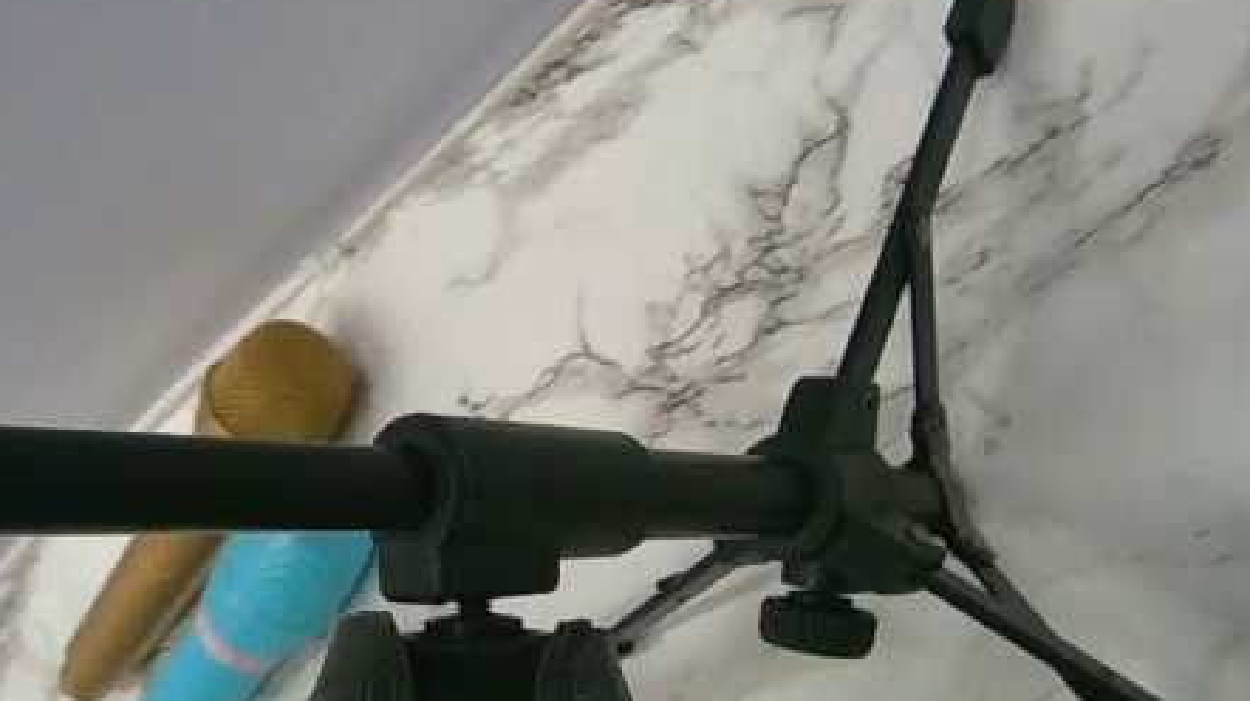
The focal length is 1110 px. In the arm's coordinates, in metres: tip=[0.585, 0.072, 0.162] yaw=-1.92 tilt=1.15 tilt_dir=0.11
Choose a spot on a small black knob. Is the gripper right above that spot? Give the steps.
Small black knob: at (818, 626)
Spot straight below the gripper: (823, 635)
Error right in the image ≈ 0.000 m
Error up in the image ≈ 0.002 m
Image right, in the arm's axes = (cos(yaw), sin(yaw)) = (cos(-1.92), sin(-1.92)) = (-0.342, -0.940)
Image up, in the arm's axes = (-sin(yaw), cos(yaw)) = (0.940, -0.342)
Move = error right × image right + error up × image up = 0.000 × (-0.342, -0.940) + 0.002 × (0.940, -0.342) = (0.002, -0.001) m
Target = tip + move = (0.585, 0.072) + (0.002, -0.001) = (0.587, 0.071) m
Distance to move = √(0.002² + (-0.001)²) = 0.002 m
Lined up (within 0.02 m)? 0.002 < 0.02, so yes
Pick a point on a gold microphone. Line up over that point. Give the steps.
Gold microphone: at (284, 385)
Spot straight below the gripper: (823, 635)
Error right in the image ≈ -0.203 m
Error up in the image ≈ 0.079 m
Image right, in the arm's axes = (cos(yaw), sin(yaw)) = (cos(-1.92), sin(-1.92)) = (-0.342, -0.940)
Image up, in the arm's axes = (-sin(yaw), cos(yaw)) = (0.940, -0.342)
Move = error right × image right + error up × image up = -0.203 × (-0.342, -0.940) + 0.079 × (0.940, -0.342) = (0.144, 0.164) m
Target = tip + move = (0.585, 0.072) + (0.144, 0.164) = (0.729, 0.236) m
Distance to move = √(0.144² + 0.164²) = 0.218 m
Lined up to begin with (within 0.02 m)? 0.218 ≥ 0.02, so no
